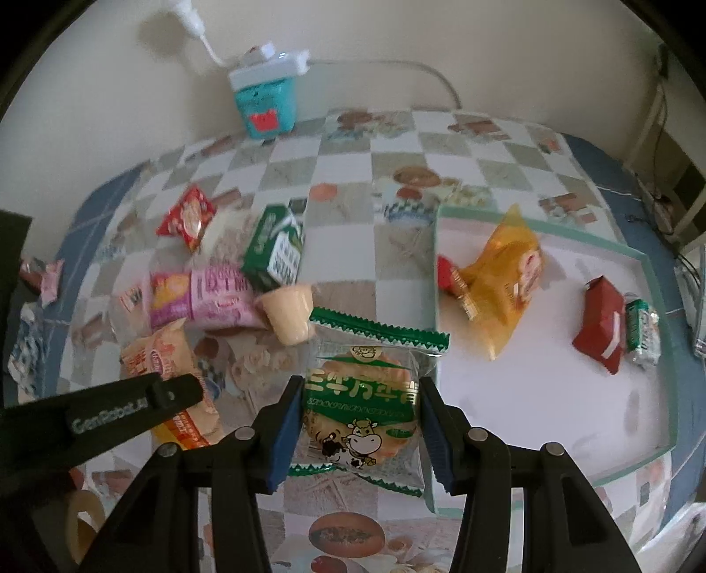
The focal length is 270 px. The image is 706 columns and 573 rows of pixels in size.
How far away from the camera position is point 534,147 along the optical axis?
29.6cm

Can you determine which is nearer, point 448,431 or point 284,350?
point 448,431

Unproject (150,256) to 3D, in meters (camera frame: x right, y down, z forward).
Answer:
(-0.253, -0.066, 0.254)

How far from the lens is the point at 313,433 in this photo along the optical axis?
0.326ft

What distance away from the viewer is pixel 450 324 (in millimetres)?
194

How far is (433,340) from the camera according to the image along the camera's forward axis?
115 mm

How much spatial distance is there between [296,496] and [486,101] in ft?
1.90

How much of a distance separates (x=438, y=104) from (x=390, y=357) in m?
0.45

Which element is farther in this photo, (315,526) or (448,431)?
(315,526)

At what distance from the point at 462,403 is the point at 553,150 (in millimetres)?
426

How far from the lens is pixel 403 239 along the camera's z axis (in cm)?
23.2

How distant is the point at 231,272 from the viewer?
19.0cm

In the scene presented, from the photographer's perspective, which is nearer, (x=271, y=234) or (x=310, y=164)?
(x=271, y=234)

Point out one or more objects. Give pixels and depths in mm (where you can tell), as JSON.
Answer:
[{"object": "orange bag", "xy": [499, 273], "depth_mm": 156}, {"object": "white tray", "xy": [552, 397], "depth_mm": 164}, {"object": "green cow-print biscuit packet", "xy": [366, 388], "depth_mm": 102}, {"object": "red packet", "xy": [600, 326]}, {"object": "teal box", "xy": [265, 102], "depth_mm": 272}, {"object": "small green packet", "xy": [640, 326]}]

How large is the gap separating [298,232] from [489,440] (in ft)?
0.68

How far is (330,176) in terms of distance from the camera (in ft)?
0.90

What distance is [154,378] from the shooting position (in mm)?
74

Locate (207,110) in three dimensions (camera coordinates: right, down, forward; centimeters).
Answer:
(-26.2, -34.9, 32.0)
